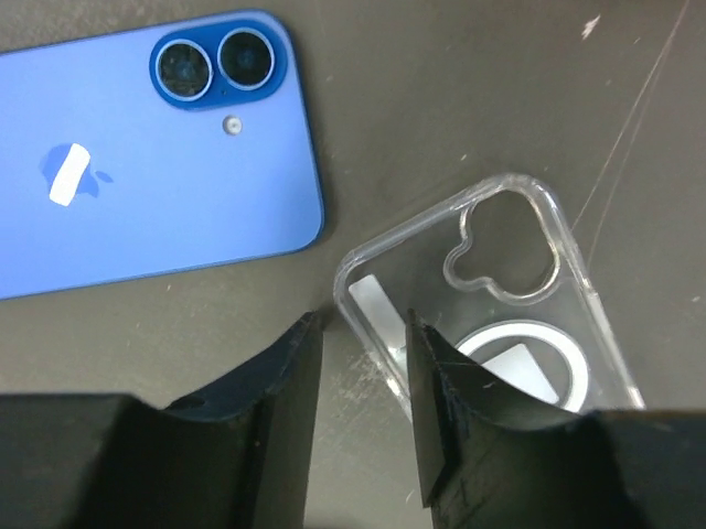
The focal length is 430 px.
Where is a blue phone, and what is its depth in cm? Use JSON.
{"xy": [158, 151], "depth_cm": 13.0}
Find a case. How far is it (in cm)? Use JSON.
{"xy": [545, 341], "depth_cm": 15.8}
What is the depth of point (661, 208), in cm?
14.4
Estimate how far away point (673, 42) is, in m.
0.13
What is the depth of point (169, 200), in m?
0.13
